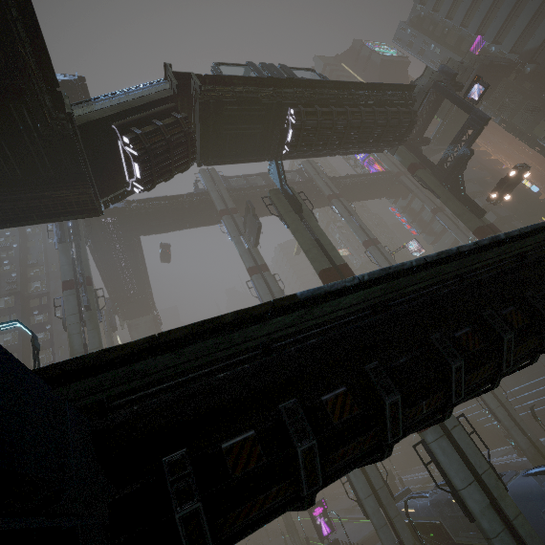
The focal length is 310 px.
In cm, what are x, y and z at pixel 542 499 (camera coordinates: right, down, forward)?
(1452, 1218, 1542)

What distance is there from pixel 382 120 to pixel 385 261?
55.5 ft

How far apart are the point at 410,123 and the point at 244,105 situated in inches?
562

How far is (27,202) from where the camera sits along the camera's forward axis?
1517 cm

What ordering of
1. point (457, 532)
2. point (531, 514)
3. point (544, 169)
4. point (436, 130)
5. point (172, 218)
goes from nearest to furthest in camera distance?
point (531, 514) → point (457, 532) → point (172, 218) → point (436, 130) → point (544, 169)

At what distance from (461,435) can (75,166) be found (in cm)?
2264

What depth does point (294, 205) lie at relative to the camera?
71.0 ft

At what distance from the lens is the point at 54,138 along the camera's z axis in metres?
14.1

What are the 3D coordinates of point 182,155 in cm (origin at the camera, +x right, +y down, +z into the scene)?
(-516, -675, 1813)

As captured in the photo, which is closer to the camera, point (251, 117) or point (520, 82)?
point (251, 117)

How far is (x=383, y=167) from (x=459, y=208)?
122 ft

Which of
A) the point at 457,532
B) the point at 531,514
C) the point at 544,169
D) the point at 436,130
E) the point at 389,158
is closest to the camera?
the point at 531,514

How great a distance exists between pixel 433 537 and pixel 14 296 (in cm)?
5515

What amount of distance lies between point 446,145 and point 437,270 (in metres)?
51.6

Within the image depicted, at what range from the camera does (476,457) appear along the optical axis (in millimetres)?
13505

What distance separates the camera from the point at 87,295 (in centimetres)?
2624

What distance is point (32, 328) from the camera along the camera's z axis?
43.5 metres

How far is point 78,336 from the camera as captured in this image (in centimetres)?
2448

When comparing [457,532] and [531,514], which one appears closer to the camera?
[531,514]

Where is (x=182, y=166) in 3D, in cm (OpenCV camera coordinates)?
(-533, -628, 1871)

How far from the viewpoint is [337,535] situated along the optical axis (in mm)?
46862

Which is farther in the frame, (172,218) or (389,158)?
(389,158)

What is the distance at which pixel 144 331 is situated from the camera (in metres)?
55.4
